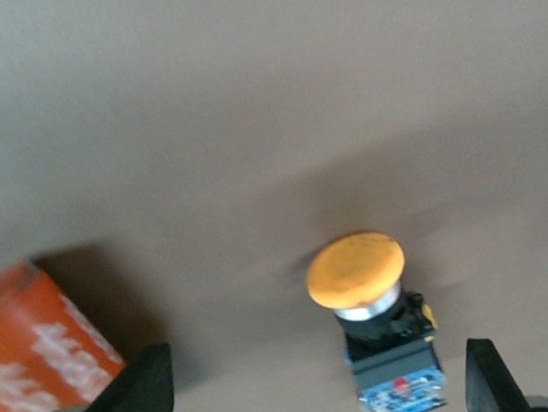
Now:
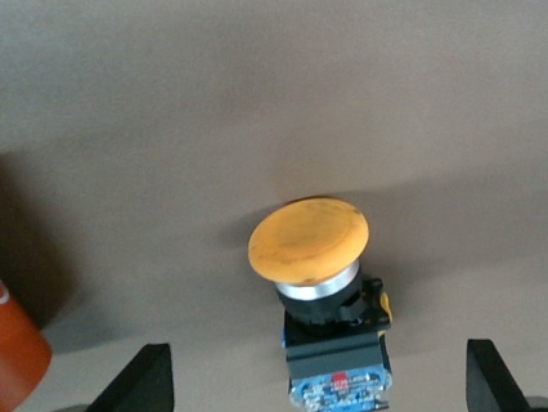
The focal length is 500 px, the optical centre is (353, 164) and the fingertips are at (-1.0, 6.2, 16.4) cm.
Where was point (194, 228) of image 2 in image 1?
[260, 274]
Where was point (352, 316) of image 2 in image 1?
[401, 328]
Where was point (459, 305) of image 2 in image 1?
[495, 304]
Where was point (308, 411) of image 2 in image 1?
out of view
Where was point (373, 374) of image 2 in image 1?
[428, 375]
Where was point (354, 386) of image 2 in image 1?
[414, 389]
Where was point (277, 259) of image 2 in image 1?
[332, 290]
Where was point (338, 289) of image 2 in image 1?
[387, 307]
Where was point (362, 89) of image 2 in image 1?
[377, 139]
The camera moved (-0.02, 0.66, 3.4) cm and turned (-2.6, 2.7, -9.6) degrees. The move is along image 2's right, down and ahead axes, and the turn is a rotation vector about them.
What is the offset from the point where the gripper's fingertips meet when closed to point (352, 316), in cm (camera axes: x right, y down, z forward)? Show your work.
Match in image 1: (401, 328)
Lens distortion: small
With the camera's turn undone = (401, 328) rotated by (2.6, -2.7, 9.6) degrees = (351, 307)
Shift in y = 307 - 316 = -9 px, too small to triangulate
Depth by eye ≈ 16.6 cm
Right of the camera = (x - centre x) × depth / focal length = (352 - 353) × 16.6 / 500 = 0.0 cm
Down from the camera = (y - centre y) × depth / focal length = (316 - 164) × 16.6 / 500 = 5.0 cm
From the fingertips = (right, down, depth) - fingertips = (0.0, 5.0, 16.6) - (-1.0, 6.2, 16.4) = (1.0, -1.2, 0.2) cm
If I closed now, would that point be between the fingertips? maybe
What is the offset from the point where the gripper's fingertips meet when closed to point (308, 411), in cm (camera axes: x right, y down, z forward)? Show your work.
Match in image 1: out of view, so can't triangulate
Depth by eye ≈ 17.9 cm
Right of the camera = (x - centre x) × depth / focal length = (308 - 353) × 17.9 / 500 = -1.6 cm
Down from the camera = (y - centre y) × depth / focal length = (411 - 164) × 17.9 / 500 = 8.8 cm
From the fingertips = (right, down, depth) - fingertips = (-1.6, 8.8, 17.9) - (-1.0, 6.2, 16.4) = (-0.6, 2.6, 1.5) cm
If I closed now, would that point be between the fingertips? no
